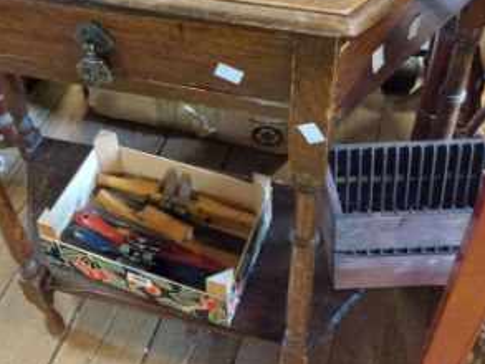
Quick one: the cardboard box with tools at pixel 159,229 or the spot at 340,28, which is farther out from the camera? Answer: cardboard box with tools at pixel 159,229
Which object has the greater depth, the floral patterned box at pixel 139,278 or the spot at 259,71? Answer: floral patterned box at pixel 139,278
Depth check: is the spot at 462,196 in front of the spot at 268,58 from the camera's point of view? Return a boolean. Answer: False
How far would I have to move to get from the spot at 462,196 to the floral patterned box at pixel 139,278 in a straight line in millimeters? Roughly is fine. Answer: 427
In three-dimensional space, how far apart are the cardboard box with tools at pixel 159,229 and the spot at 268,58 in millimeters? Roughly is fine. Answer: 472
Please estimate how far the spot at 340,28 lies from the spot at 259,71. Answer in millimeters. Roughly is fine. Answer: 107
